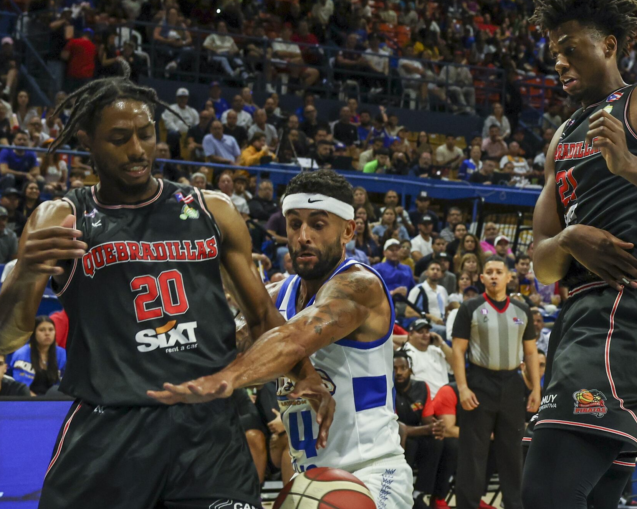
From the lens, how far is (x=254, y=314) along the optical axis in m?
3.40

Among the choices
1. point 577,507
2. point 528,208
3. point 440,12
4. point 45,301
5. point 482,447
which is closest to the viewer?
point 577,507

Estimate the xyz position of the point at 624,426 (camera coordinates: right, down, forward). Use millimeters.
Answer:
(860, 483, 2970)

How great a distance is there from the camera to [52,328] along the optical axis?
30.3ft

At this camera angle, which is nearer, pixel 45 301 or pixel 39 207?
pixel 39 207

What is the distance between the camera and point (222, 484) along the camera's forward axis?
313 cm

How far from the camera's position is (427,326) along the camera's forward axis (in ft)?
34.0

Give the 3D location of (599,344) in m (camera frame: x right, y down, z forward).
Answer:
(0.81, 0.26, 3.06)

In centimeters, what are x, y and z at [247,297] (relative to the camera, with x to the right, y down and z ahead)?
(-22, 14, 339)

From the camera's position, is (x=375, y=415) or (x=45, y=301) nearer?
(x=375, y=415)

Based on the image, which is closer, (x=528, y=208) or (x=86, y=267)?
(x=86, y=267)

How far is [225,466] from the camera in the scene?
316 cm

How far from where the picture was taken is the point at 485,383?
9108mm

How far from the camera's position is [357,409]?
3.63 m

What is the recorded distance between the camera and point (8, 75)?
14832 mm

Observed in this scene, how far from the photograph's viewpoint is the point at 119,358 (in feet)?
10.5

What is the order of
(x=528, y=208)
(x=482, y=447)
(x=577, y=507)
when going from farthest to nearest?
(x=528, y=208), (x=482, y=447), (x=577, y=507)

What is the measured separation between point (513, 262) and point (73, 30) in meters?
6.99

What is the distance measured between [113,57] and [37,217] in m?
12.5

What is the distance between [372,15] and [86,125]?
1922cm

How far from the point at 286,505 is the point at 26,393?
18.8 feet

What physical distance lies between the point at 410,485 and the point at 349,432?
0.31 meters

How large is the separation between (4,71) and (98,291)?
497 inches
